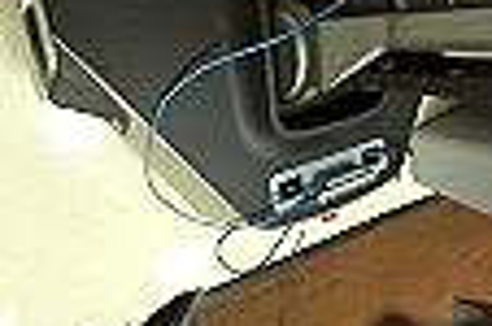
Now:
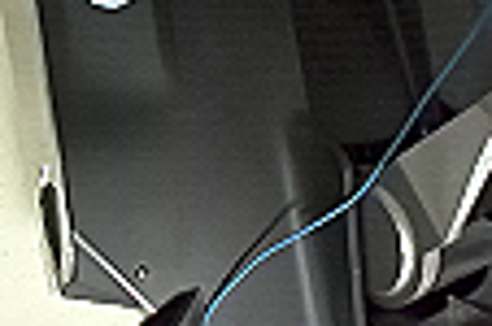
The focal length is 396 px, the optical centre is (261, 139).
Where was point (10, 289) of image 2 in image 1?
[7, 125]
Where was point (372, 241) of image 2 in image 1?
[281, 54]
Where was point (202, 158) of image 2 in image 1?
out of view
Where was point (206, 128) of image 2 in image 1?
out of view
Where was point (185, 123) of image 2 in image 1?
out of view
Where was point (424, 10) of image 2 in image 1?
out of view
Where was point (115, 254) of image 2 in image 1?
[87, 55]
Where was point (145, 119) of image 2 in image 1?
out of view
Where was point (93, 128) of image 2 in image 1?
out of view
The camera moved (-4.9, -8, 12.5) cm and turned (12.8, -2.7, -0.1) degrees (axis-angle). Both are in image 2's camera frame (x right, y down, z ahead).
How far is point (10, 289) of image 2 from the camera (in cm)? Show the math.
Same point in image 1: (7, 125)
Lens distortion: small
Corrected for the turn = (7, 125) rotated by (-12.8, 2.7, 0.1) degrees = (29, 213)
Shift in y = 213 − 289 = -76 px
Pixels from centre = 213 − 139 = 74 px
Depth = (focal length × move down − pixels from centre × move ahead) ÷ shift = (396 × (-8) − 74 × 12.5) ÷ (-76) = (-3168 − 925) ÷ (-76) = -4093 ÷ (-76) = 53.9 cm
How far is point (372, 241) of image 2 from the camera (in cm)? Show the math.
Same point in image 1: (281, 54)
Lens distortion: small
Corrected for the turn = (281, 54) rotated by (-12.8, 2.7, 0.1) degrees = (299, 144)
Shift in y = 144 − 241 = -97 px
Pixels from centre = 144 − 139 = 5 px
Depth = (focal length × move down − pixels from centre × move ahead) ÷ shift = (396 × (-8) − 5 × 12.5) ÷ (-97) = (-3168 − 62.5) ÷ (-97) = -3230.5 ÷ (-97) = 33.3 cm
